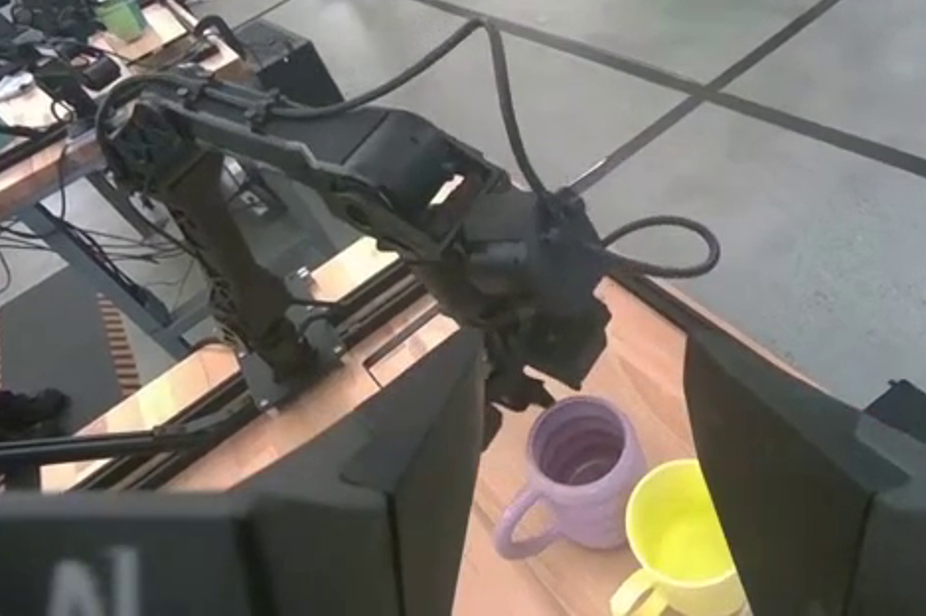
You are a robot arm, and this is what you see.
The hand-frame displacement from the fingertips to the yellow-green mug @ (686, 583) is 0.092 meters right, 0.294 meters down and 0.224 meters forward.
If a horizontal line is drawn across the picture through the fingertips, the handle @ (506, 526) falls below it.
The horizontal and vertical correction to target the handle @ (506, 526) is 0.030 meters left and 0.305 meters down.
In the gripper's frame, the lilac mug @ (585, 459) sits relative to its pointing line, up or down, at 0.280 meters down.
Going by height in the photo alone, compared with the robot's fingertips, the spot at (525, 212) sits higher.
